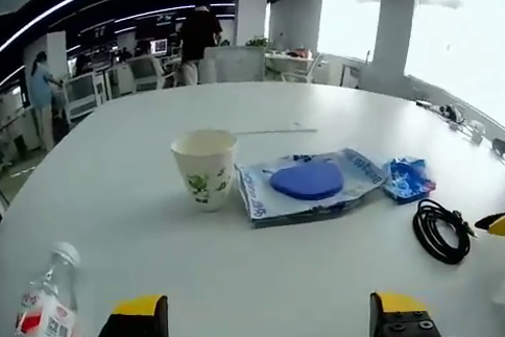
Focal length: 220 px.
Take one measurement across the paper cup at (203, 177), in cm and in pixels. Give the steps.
Real size ≈ 9.6 cm
Edge pixels: (203, 129), (203, 209)
Size in pixels = 209 - 129 = 80 px
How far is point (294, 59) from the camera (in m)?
2.842
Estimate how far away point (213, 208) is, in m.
0.258
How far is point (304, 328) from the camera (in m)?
0.162
